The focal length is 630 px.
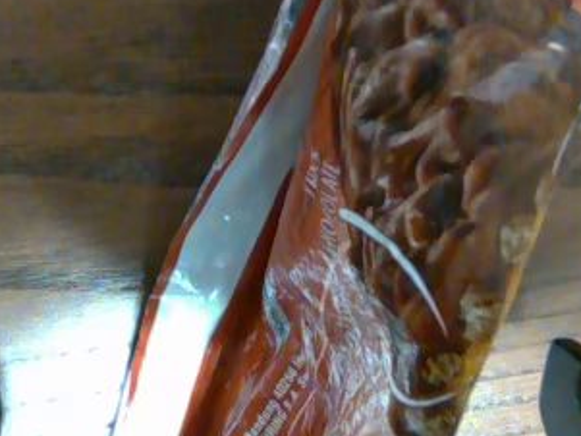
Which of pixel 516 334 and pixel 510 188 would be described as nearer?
pixel 510 188

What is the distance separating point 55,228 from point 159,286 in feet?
0.058

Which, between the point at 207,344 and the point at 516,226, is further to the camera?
the point at 207,344

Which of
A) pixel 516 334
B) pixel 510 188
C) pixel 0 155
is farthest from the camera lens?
pixel 516 334

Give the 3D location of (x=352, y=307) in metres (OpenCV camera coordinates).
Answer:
(0.007, 0.011, 0.076)

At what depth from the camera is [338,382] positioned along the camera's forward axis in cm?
7.9

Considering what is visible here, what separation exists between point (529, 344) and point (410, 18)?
0.229 feet

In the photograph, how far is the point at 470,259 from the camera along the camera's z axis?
0.068 metres

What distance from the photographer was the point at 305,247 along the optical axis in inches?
3.21

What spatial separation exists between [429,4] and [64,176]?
5.6 centimetres

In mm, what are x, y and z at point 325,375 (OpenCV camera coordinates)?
(4, 20, 81)

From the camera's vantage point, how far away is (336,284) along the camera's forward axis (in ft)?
0.253

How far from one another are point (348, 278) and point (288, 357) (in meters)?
0.018

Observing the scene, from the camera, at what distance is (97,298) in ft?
0.316

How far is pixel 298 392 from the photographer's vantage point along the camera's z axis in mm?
85

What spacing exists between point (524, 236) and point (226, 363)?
0.048m

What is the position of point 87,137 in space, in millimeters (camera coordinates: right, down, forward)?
(-29, -12, 89)

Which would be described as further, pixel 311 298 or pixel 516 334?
pixel 516 334

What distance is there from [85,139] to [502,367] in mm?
81

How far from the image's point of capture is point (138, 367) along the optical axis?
0.320ft

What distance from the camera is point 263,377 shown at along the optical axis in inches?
3.58

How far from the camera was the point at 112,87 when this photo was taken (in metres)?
0.087

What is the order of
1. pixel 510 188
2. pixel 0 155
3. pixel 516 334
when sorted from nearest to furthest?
pixel 510 188 → pixel 0 155 → pixel 516 334
